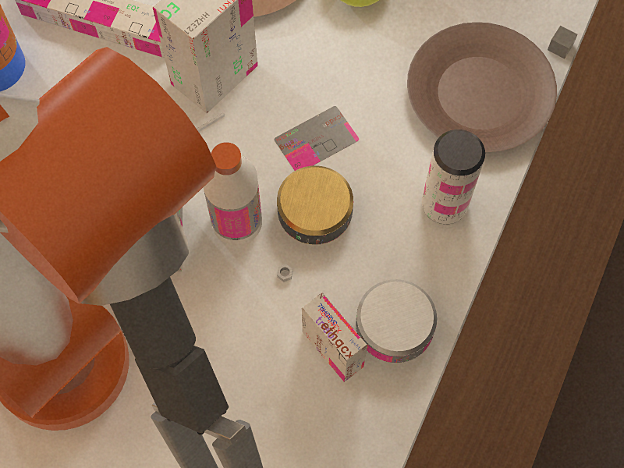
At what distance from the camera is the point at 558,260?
1.942 metres

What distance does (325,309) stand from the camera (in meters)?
1.054

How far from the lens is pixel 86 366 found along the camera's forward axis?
1.061 metres

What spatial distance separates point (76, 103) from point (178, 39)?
20.73 inches

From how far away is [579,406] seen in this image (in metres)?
1.538

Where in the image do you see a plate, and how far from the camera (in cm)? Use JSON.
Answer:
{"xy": [483, 84], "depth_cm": 124.6}

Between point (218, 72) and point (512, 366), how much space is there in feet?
3.027

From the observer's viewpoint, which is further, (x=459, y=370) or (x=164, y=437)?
(x=459, y=370)

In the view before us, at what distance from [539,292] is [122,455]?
1.044 meters

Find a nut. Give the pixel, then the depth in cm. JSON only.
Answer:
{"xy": [285, 278], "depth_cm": 114.7}

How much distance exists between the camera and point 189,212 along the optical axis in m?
1.186

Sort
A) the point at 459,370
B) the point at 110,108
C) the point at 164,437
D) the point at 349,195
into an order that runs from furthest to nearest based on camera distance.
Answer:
the point at 459,370 → the point at 349,195 → the point at 164,437 → the point at 110,108

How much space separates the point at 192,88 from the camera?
3.954ft

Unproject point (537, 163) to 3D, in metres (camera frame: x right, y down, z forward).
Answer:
(0.435, -0.136, 2.020)

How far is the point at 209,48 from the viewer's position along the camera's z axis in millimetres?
1132

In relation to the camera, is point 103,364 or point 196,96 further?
point 196,96

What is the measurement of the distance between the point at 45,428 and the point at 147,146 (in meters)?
0.565

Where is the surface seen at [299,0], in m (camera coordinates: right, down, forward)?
(-0.015, -0.290, 1.297)

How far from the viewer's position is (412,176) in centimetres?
120.4
